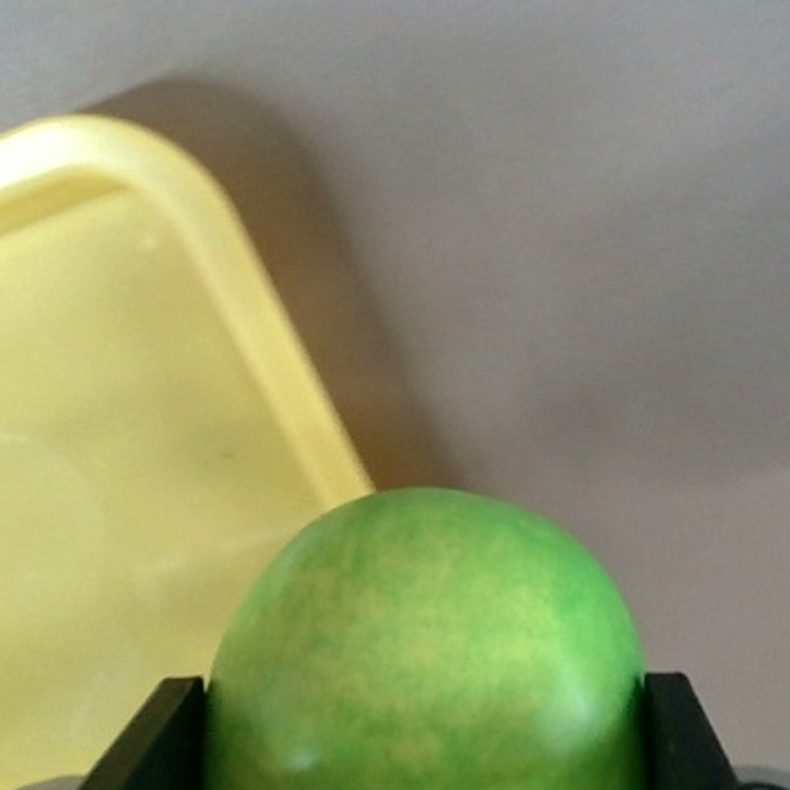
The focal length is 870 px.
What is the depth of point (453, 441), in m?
0.276
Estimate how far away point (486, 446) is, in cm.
27.6
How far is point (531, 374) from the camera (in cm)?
26.4
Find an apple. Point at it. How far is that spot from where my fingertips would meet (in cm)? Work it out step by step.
Where the fingertips would meet: pixel (424, 701), depth ≈ 16.4 cm
Apple: pixel (421, 706), depth ≈ 12.9 cm
Forward = object depth - fingertip depth = 12.9 - 16.4 = -3.5 cm
Right of the fingertips ≈ 0.2 cm
Down from the fingertips ≈ -1.2 cm
Straight-line distance = √(forward² + right² + down²) = √((-3.5)² + 0.2² + (-1.2)²) = 3.7 cm
